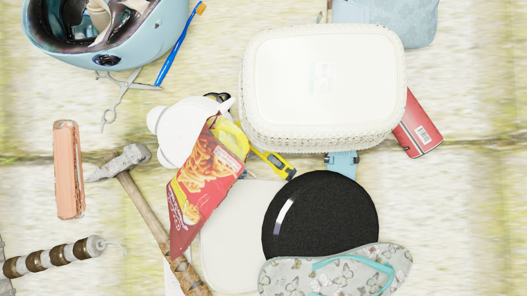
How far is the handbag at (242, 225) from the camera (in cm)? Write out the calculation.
Edges: (251, 177), (219, 292)
Actual size parallel to the image plane: about 20.5 cm
Apparent size = sqrt((251 - 219)^2 + (292 - 177)^2) = 119 px
Focal length: about 380 px
Distance from the camera = focal length * actual size / apparent size = 380 * 20.5 / 119 = 65.5 cm
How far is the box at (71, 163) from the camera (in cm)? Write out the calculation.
Edges: (64, 119), (72, 219)
Actual size parallel to the image plane: about 18.2 cm
Apparent size = sqrt((72 - 64)^2 + (219 - 119)^2) = 100 px
Distance from the camera = focal length * actual size / apparent size = 380 * 18.2 / 100 = 69.2 cm
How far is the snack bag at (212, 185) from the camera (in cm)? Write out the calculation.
Edges: (247, 144), (177, 257)
Actual size parallel to the image plane: about 20.2 cm
Apparent size = sqrt((247 - 177)^2 + (257 - 144)^2) = 133 px
Distance from the camera = focal length * actual size / apparent size = 380 * 20.2 / 133 = 57.7 cm
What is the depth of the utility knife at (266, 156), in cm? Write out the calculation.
Edges: (235, 123), (294, 175)
Actual size parallel to the image plane: about 14.2 cm
Apparent size = sqrt((294 - 235)^2 + (175 - 123)^2) = 79 px
Distance from the camera = focal length * actual size / apparent size = 380 * 14.2 / 79 = 68.3 cm
